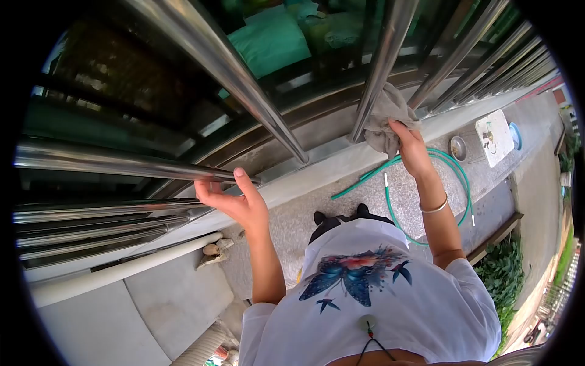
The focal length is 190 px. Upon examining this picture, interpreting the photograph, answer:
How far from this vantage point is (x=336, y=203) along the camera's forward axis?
4.744ft

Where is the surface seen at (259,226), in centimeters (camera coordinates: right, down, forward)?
(-6.8, 5.3, 30.2)

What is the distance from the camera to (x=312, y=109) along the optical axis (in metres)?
0.423

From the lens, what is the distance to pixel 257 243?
320 millimetres

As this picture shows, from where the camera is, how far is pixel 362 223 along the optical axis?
0.465 meters

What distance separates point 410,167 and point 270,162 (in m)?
0.322

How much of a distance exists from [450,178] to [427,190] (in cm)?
149.3

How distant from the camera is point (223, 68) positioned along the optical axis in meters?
0.081

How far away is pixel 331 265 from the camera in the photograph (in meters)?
0.320

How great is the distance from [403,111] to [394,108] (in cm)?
1.6

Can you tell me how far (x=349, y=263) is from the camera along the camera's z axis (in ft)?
1.033

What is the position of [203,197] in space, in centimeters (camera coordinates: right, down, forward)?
(-14.1, 0.5, 24.7)

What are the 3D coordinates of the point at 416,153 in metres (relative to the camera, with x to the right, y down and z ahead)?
(0.192, -0.068, 0.263)

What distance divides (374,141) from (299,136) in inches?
7.31

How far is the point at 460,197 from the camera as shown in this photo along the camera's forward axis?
1262mm

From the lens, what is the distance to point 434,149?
50.08 inches
